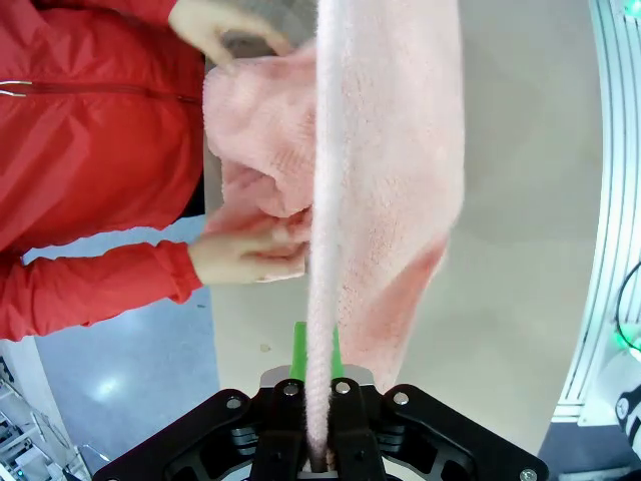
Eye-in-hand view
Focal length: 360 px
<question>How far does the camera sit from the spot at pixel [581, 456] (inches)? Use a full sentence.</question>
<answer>Relative to the camera, the spot at pixel [581, 456] sits at a depth of 54.5 in.</answer>
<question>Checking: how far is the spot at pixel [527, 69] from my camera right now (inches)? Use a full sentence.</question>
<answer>The range from the camera to the spot at pixel [527, 69] is 15.3 in.</answer>
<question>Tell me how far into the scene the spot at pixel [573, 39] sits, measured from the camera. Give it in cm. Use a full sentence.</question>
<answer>The spot at pixel [573, 39] sits 35.4 cm from the camera.</answer>
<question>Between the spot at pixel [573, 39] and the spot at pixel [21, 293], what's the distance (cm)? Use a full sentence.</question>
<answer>The segment joining the spot at pixel [573, 39] and the spot at pixel [21, 293] has a length of 81.0 cm.</answer>
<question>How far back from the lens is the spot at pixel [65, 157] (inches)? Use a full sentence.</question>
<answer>The camera is separated from the spot at pixel [65, 157] by 13.8 in.</answer>
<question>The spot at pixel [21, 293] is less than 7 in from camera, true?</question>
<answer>no</answer>
